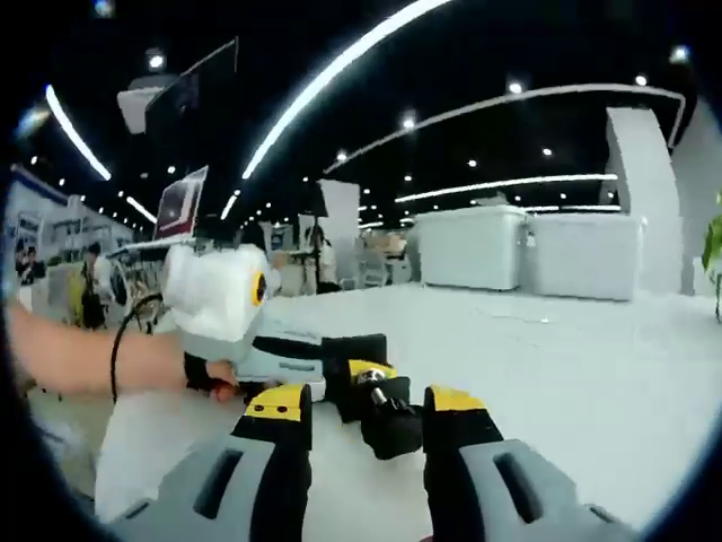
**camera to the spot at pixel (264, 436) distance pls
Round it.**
6 cm.

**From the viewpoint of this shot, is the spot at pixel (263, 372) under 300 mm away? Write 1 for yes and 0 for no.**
1

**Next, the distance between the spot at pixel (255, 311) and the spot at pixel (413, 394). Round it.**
Roughly 15 cm.

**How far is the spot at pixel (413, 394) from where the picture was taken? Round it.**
19 cm.

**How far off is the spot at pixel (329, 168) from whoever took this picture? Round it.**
It's roughly 444 cm from the lens.

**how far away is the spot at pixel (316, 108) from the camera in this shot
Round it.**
Close to 270 cm.

